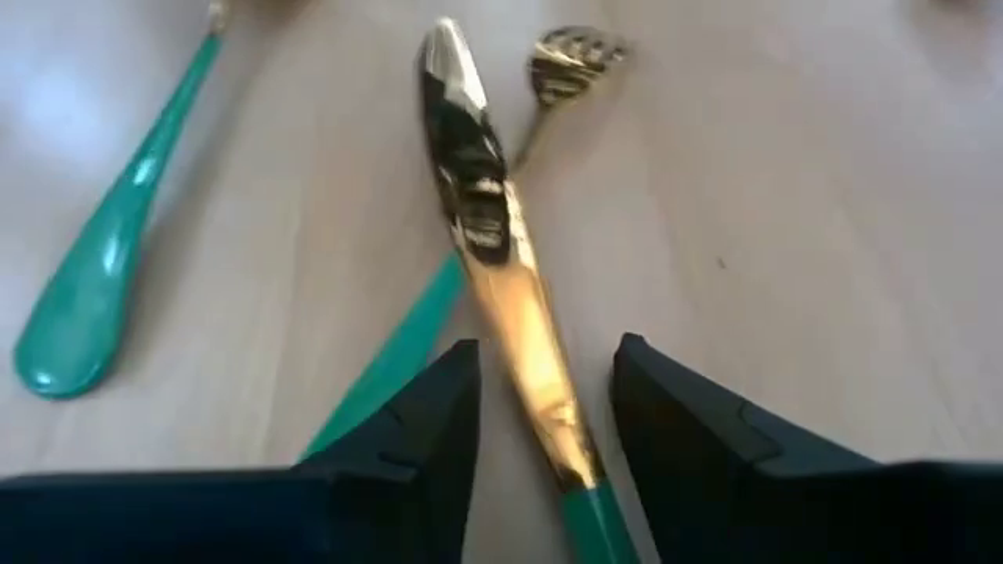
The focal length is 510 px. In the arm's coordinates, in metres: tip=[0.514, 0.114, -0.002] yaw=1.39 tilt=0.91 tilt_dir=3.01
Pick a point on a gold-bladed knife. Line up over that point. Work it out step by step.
Gold-bladed knife: at (499, 290)
Spot straight below the gripper: (550, 370)
Gap right in the picture ≈ -0.010 m
Gap up in the picture ≈ 0.011 m
Picture right, in the arm's axes = (cos(yaw), sin(yaw)) = (cos(1.39), sin(1.39)) = (0.180, 0.984)
Picture up, in the arm's axes = (-sin(yaw), cos(yaw)) = (-0.984, 0.180)
Move = gap right × picture right + gap up × picture up = -0.010 × (0.180, 0.984) + 0.011 × (-0.984, 0.180) = (-0.013, -0.008) m
Goal = tip + move = (0.514, 0.114) + (-0.013, -0.008) = (0.501, 0.106) m
Distance to move = √((-0.013)² + (-0.008)²) = 0.015 m
Already lined up (within 0.02 m)? 0.015 < 0.02, so yes
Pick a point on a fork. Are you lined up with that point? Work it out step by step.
Fork: at (557, 71)
Spot straight below the gripper: (550, 370)
Gap right in the picture ≈ 0.005 m
Gap up in the picture ≈ 0.072 m
Picture right, in the arm's axes = (cos(yaw), sin(yaw)) = (cos(1.39), sin(1.39)) = (0.180, 0.984)
Picture up, in the arm's axes = (-sin(yaw), cos(yaw)) = (-0.984, 0.180)
Move = gap right × picture right + gap up × picture up = 0.005 × (0.180, 0.984) + 0.072 × (-0.984, 0.180) = (-0.070, 0.018) m
Goal = tip + move = (0.514, 0.114) + (-0.070, 0.018) = (0.444, 0.132) m
Distance to move = √((-0.070)² + 0.018²) = 0.072 m
Lined up (within 0.02 m)? 0.072 ≥ 0.02, so no
